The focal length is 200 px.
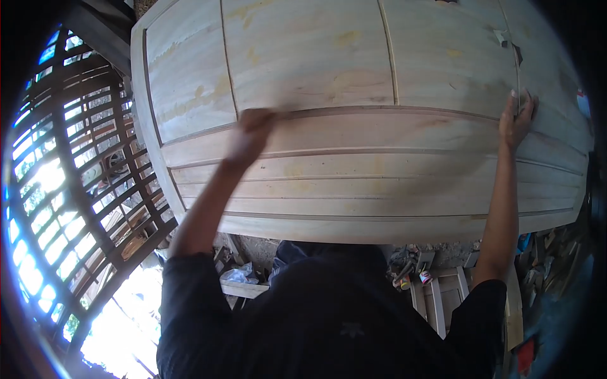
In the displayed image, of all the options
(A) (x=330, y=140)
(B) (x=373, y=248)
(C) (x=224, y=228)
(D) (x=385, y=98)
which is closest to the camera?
(D) (x=385, y=98)

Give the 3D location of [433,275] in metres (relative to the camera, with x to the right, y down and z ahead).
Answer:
(1.219, 0.771, 1.457)

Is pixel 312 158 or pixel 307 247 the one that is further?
pixel 307 247

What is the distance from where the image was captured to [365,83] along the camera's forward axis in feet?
0.986

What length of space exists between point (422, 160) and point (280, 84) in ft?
1.072

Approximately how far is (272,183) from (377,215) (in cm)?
26.5

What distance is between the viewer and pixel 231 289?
5.021 ft

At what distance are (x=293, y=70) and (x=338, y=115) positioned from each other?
0.126m

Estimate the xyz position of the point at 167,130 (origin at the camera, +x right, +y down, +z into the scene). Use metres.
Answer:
(-0.421, -0.198, 0.455)

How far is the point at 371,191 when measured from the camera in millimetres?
414

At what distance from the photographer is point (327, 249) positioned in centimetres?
50.2

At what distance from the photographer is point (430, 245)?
1.403 metres

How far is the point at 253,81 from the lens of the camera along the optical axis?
1.130 feet

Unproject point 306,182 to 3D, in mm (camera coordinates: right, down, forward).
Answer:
(0, -31, 444)

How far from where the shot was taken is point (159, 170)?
1.856ft

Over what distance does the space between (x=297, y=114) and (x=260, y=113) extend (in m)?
0.076

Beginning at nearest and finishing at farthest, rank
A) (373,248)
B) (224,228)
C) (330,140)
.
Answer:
(330,140) → (373,248) → (224,228)

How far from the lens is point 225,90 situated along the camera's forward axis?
1.197 ft

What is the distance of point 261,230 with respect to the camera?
550 mm

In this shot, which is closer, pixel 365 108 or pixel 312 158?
pixel 365 108

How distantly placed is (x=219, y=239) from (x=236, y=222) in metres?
1.728

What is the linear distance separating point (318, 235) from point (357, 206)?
134 millimetres
